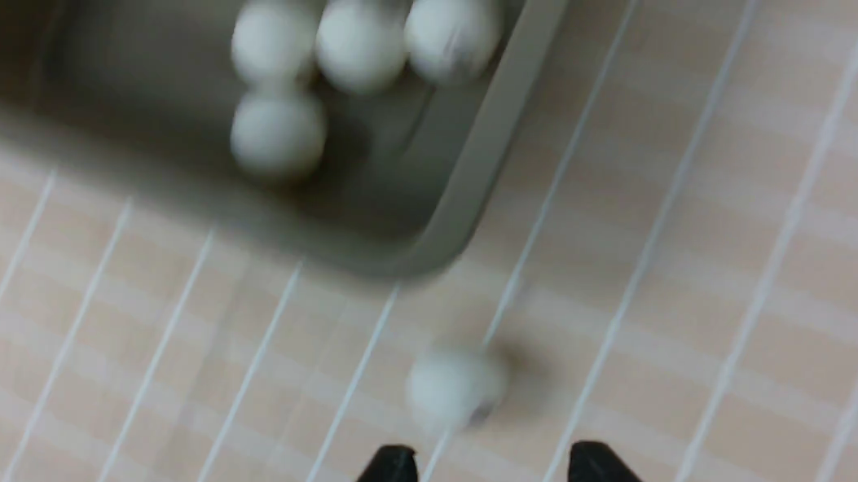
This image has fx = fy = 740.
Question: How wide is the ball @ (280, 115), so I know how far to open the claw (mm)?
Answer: Approx. 42 millimeters.

